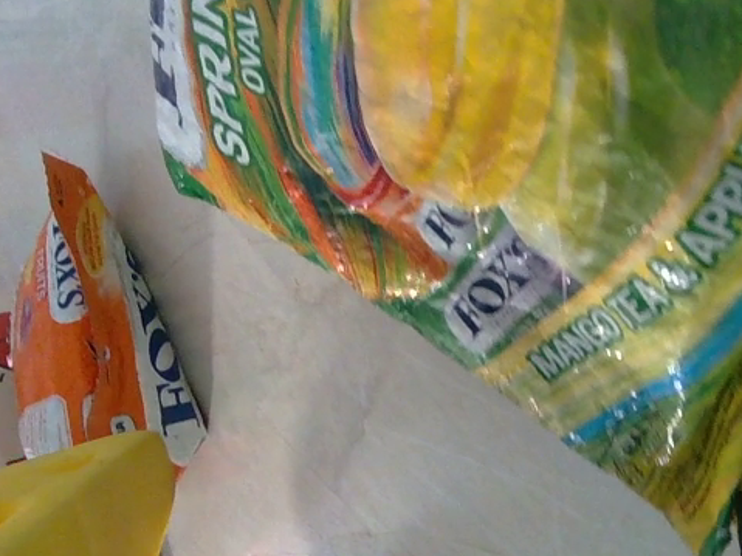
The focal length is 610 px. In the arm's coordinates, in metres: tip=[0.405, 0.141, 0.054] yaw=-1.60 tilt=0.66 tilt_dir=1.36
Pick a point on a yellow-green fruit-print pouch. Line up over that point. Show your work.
Yellow-green fruit-print pouch: pixel (642, 276)
Spot straight below the gripper: (516, 397)
Gap right in the picture ≈ 0.022 m
Gap up in the picture ≈ 0.032 m
Picture right, in the arm's axes = (cos(yaw), sin(yaw)) = (cos(-1.60), sin(-1.60)) = (-0.029, -1.000)
Picture up, in the arm's axes = (-sin(yaw), cos(yaw)) = (1.000, -0.029)
Move = gap right × picture right + gap up × picture up = 0.022 × (-0.029, -1.000) + 0.032 × (1.000, -0.029) = (0.031, -0.023) m
New position = tip + move = (0.405, 0.141) + (0.031, -0.023) = (0.436, 0.118) m
Distance to move = √(0.031² + (-0.023)²) = 0.039 m
Lined up to begin with (within 0.02 m)? 0.039 ≥ 0.02, so no
